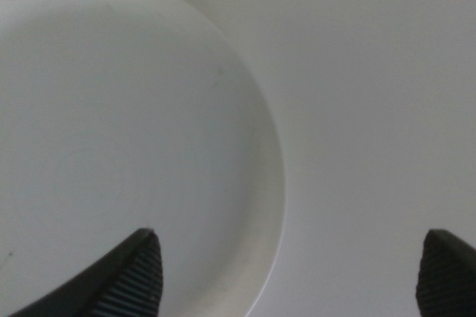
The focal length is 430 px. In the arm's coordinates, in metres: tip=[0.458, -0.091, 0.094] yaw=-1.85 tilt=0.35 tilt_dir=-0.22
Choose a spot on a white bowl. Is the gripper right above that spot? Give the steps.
White bowl: pixel (143, 136)
Spot straight below the gripper: (283, 214)
Gap right in the image ≈ -0.067 m
Gap up in the image ≈ 0.038 m
Image right, in the arm's axes = (cos(yaw), sin(yaw)) = (cos(-1.85), sin(-1.85)) = (-0.276, -0.961)
Image up, in the arm's axes = (-sin(yaw), cos(yaw)) = (0.961, -0.276)
Move = gap right × image right + gap up × image up = -0.067 × (-0.276, -0.961) + 0.038 × (0.961, -0.276) = (0.055, 0.054) m
New position = tip + move = (0.458, -0.091) + (0.055, 0.054) = (0.513, -0.037) m
Length of the move = √(0.055² + 0.054²) = 0.077 m
Lined up (within 0.02 m)? 0.077 ≥ 0.02, so no
